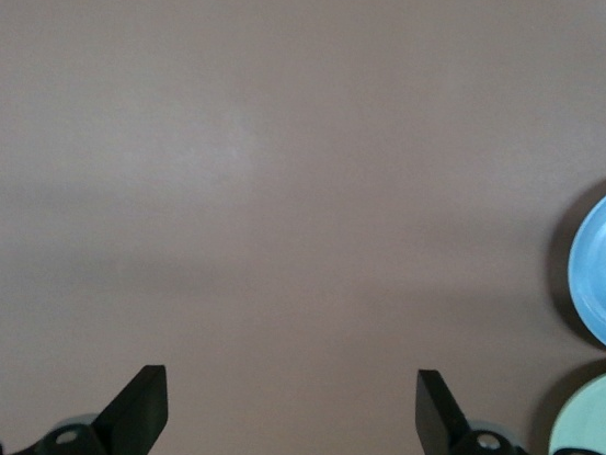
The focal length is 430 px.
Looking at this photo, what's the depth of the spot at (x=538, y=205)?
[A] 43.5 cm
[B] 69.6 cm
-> [A] 43.5 cm
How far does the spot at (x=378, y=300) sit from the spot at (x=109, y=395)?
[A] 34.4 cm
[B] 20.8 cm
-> [A] 34.4 cm
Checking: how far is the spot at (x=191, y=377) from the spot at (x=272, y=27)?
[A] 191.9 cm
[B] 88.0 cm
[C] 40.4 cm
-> [C] 40.4 cm
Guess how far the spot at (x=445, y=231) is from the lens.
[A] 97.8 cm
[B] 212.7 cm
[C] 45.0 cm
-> [C] 45.0 cm
